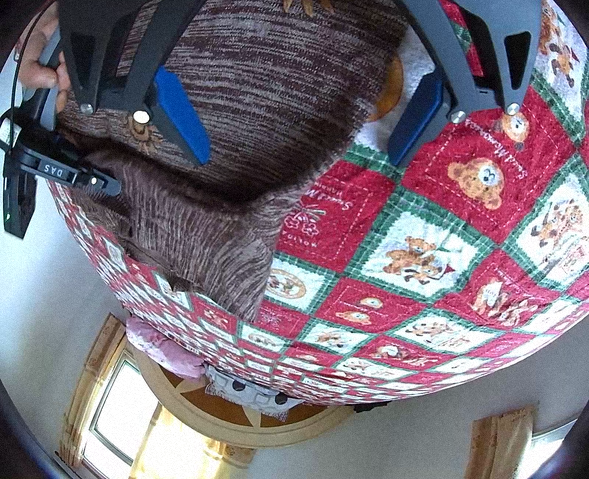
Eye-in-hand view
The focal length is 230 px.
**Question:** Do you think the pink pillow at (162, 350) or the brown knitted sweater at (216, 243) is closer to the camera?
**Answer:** The brown knitted sweater

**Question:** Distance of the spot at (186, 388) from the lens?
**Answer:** About 115 cm

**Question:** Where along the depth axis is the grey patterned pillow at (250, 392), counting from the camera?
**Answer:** About 105 cm

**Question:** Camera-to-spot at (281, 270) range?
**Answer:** About 20 cm

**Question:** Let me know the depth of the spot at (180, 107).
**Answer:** About 7 cm

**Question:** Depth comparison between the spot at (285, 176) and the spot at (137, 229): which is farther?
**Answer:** The spot at (137, 229)

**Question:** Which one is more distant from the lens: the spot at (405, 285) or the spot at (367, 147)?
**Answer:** The spot at (405, 285)

